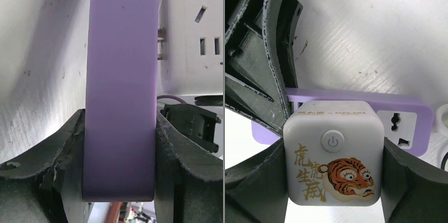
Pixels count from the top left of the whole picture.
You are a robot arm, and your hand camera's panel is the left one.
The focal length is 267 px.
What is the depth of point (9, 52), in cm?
10.0
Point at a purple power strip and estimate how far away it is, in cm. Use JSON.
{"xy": [120, 55], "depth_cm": 13.0}
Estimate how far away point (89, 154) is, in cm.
12.3
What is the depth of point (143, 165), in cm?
12.4
